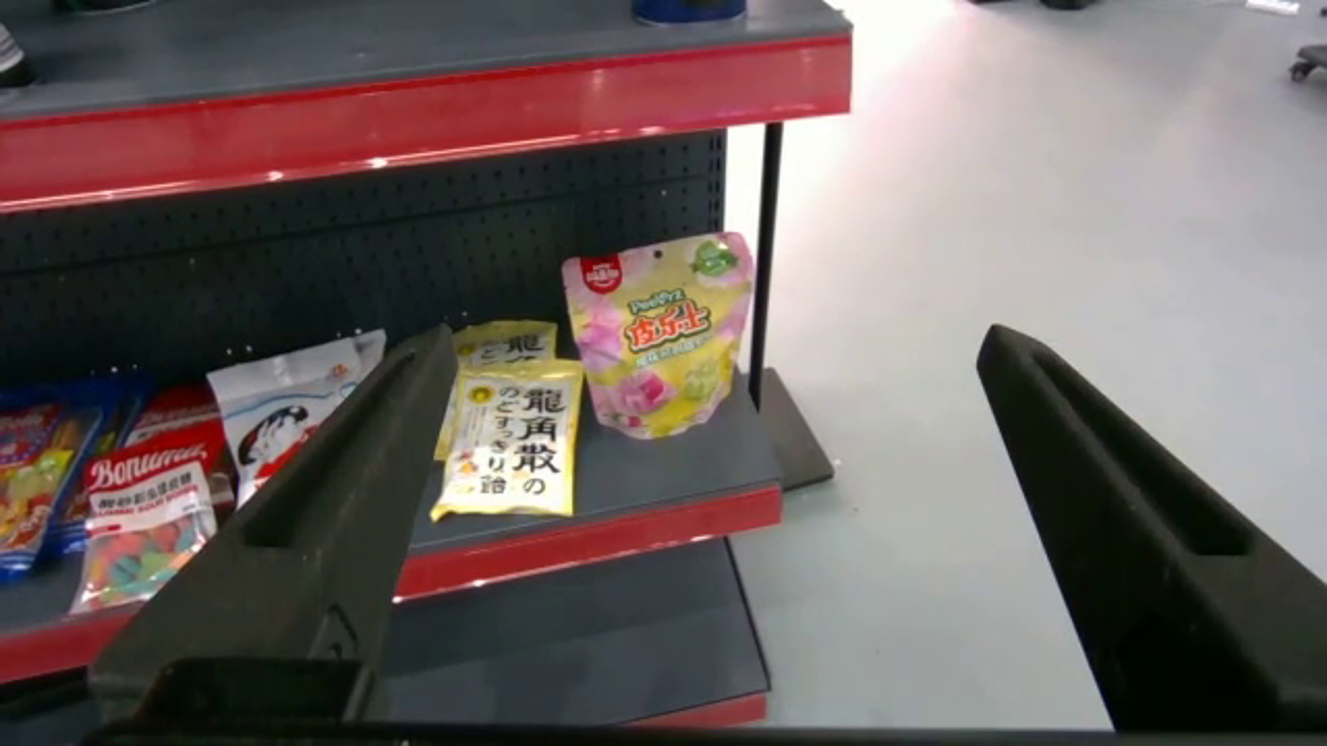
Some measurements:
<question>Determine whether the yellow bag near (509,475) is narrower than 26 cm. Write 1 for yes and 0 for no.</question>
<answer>1</answer>
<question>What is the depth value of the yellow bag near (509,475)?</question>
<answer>about 0.647 m</answer>
